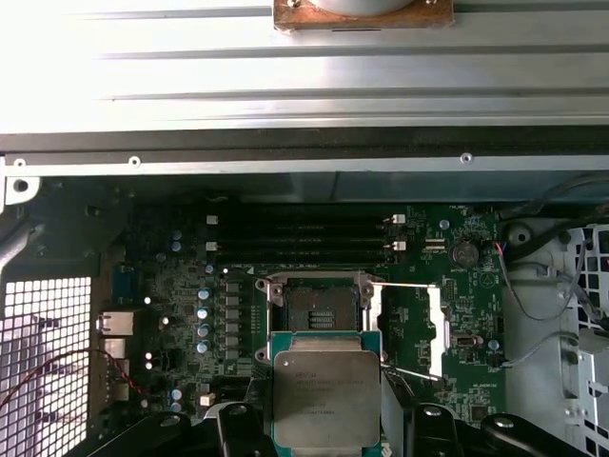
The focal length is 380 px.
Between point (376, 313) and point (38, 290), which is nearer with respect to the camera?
point (38, 290)

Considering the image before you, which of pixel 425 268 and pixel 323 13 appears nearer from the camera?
pixel 425 268

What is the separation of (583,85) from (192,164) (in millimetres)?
344

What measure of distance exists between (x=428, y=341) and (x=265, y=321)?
12.8 centimetres

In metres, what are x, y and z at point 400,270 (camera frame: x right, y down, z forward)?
(0.075, 0.030, 0.298)

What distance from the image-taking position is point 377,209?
0.985ft

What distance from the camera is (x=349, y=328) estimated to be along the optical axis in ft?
0.959

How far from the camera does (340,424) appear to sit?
5.73 inches

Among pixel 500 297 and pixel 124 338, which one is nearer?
pixel 124 338

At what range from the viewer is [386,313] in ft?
0.969

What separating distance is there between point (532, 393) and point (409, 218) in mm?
174

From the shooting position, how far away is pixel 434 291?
0.801 feet

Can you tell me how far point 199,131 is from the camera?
0.157 m

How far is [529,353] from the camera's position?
0.300 m

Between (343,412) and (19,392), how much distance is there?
18.0 centimetres

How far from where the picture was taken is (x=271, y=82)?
1.074 feet

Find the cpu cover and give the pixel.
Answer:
(437, 328)

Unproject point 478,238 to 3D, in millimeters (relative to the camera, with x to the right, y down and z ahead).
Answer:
(138, 4, 299)
